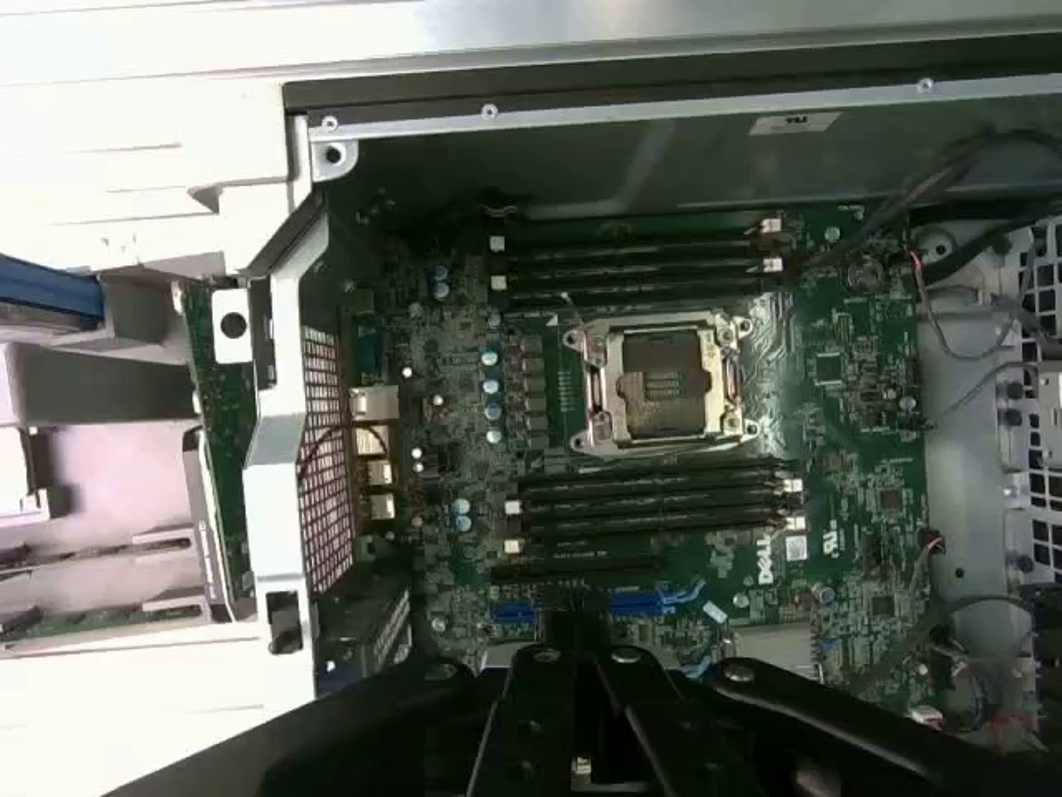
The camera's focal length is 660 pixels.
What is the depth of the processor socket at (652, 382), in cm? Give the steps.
Physical size: about 8.3 cm
Edges: (587, 388), (739, 376)
Size in pixels = sqrt((739 - 587)^2 + (388 - 376)^2) = 152 px
Distance = focal length * physical size / size in pixels = 660 * 8.3 / 152 = 36.0 cm
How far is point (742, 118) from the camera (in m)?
0.238
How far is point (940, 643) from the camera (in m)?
0.355
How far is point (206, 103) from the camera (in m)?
0.203
